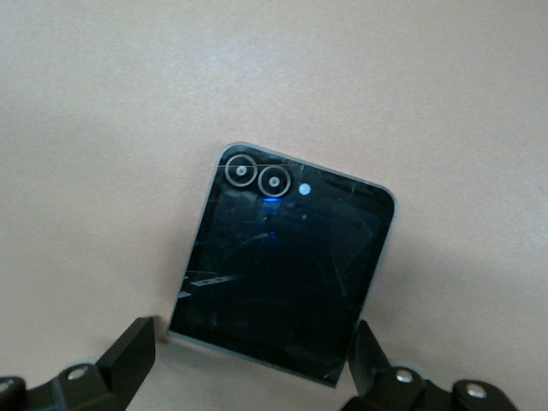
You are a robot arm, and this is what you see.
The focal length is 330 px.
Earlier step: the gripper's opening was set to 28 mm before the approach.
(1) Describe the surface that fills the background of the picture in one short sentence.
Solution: It is a plain, pale beige surface.
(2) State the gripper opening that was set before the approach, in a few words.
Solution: 28 mm
(3) what is distance of the spot at pixel (250, 103) to the camera
[centimeters] Round it.
Solution: The camera is 14 cm from the spot at pixel (250, 103).
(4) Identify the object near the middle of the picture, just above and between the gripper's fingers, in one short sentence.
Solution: It is a black flip-style phone, folded shut, with two camera lenses.
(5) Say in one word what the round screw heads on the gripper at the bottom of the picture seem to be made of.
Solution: Metal
(6) how far away is the spot at pixel (512, 121) from the phone at (286, 257)
[centimeters] Round it.
Solution: Straight line: 11 cm.
(7) Estimate how far from the lens the spot at pixel (512, 121) is. [centimeters] Round it.
Solution: It's roughly 14 cm from the lens.
